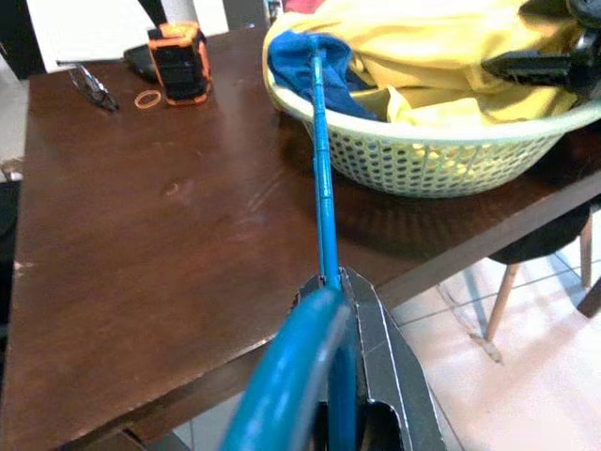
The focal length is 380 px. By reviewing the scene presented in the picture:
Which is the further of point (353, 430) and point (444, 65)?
point (444, 65)

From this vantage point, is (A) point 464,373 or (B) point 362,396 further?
(A) point 464,373

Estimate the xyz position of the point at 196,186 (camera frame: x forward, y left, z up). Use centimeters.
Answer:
(35.2, 9.9, 3.4)

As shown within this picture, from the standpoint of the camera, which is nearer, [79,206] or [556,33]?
[556,33]

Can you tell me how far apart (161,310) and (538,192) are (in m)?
0.302

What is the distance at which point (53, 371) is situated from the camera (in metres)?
0.230

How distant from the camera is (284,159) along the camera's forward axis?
0.372 m

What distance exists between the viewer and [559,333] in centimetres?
87.3

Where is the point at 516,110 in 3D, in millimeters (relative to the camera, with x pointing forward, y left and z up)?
(293, -165, 87)

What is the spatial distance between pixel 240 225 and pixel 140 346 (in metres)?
0.115

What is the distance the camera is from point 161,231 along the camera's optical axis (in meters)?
0.312

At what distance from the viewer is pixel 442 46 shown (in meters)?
0.318

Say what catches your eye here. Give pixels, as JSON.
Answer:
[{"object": "rubber band", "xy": [147, 98]}]

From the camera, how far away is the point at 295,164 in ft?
1.195

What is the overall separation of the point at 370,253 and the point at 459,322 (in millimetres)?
737

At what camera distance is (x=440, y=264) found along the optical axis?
0.936 feet

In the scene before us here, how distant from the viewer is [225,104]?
470mm

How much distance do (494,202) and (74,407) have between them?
0.320 metres
